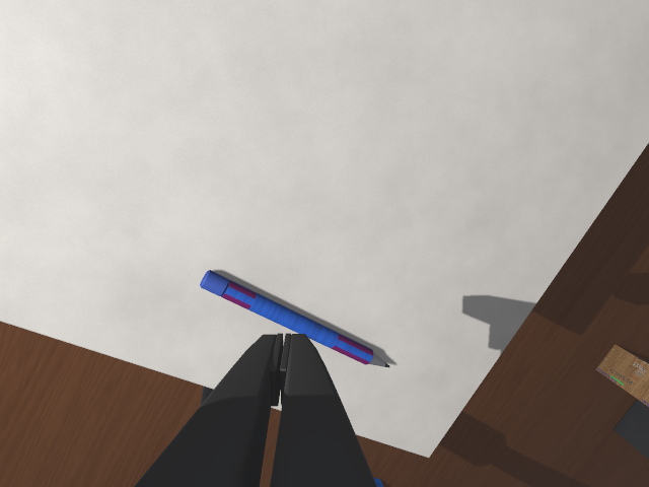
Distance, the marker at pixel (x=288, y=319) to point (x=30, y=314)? Roughly 14.0 centimeters.
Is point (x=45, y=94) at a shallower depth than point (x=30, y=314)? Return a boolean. True
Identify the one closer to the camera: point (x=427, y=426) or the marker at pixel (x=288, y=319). It's the marker at pixel (x=288, y=319).
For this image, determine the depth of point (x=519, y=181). Maybe 23.9 centimeters.
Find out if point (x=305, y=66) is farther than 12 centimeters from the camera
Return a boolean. True
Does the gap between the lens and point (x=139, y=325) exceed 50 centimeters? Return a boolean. False
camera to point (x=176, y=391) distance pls Its depth is about 111.7 centimeters.
